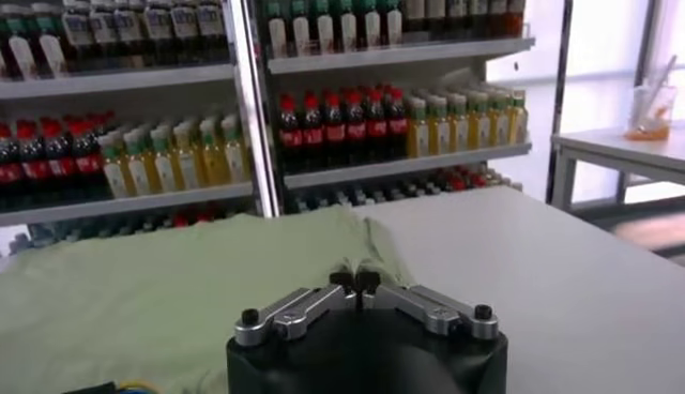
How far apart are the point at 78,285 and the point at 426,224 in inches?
19.58

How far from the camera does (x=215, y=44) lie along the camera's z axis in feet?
3.467

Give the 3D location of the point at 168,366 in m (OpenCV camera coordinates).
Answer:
(-0.162, 0.151, 0.321)

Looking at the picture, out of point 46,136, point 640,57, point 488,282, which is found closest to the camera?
point 488,282

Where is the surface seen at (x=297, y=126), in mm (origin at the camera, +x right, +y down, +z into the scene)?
(-158, -236, 1126)

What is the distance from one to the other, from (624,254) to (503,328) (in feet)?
0.717

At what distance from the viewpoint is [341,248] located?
0.506 meters

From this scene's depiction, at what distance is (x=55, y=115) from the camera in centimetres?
127.6

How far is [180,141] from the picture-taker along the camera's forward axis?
1.082 meters

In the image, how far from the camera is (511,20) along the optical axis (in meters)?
1.175

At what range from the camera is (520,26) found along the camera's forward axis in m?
1.186

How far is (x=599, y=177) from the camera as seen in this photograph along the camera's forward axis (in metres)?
2.203

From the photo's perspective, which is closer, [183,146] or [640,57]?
[183,146]

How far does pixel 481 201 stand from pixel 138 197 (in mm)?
991

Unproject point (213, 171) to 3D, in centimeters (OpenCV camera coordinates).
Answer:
(-42.2, -9.3, 112.1)

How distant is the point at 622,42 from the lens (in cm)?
189.2

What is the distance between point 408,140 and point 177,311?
96.5cm

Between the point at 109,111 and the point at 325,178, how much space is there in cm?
81.0

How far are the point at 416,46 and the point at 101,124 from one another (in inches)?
40.75

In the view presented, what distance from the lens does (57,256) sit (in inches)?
21.94

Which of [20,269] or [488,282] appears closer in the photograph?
[488,282]

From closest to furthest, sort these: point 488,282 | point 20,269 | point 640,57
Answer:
point 488,282
point 20,269
point 640,57

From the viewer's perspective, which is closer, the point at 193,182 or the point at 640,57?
the point at 193,182
